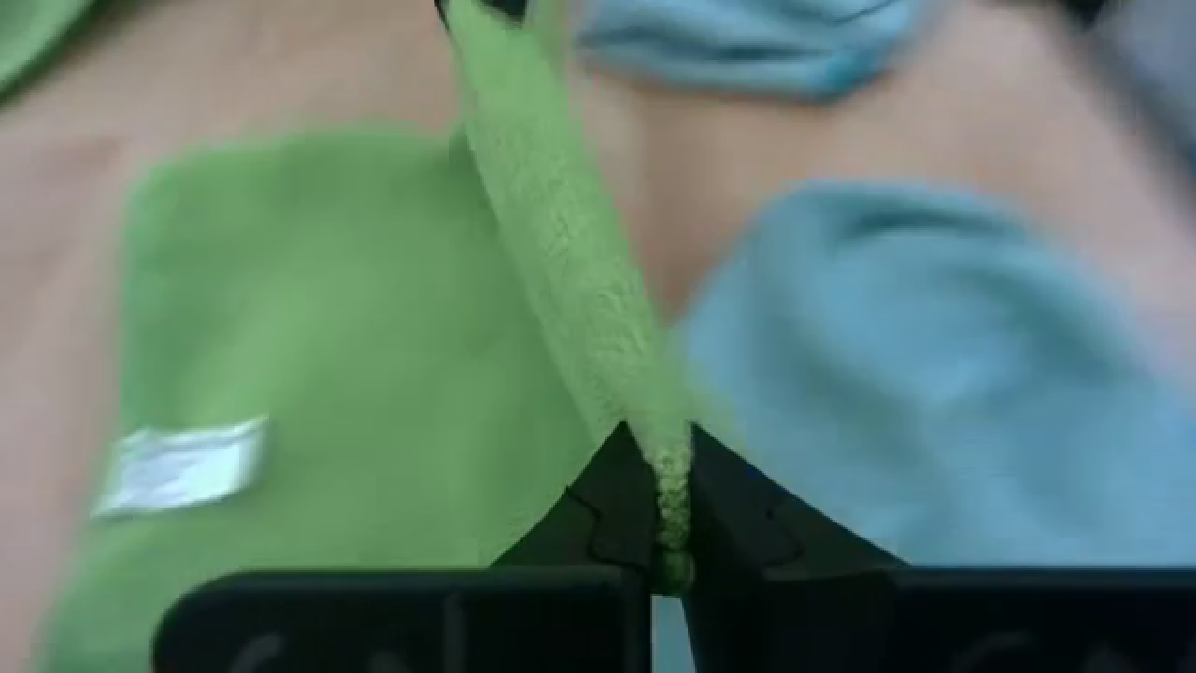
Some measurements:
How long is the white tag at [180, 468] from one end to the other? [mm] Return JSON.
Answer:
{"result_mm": 36}
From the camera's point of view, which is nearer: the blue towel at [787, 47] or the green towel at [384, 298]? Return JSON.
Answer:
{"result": "green towel"}
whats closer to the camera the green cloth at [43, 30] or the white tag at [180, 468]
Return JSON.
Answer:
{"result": "white tag"}
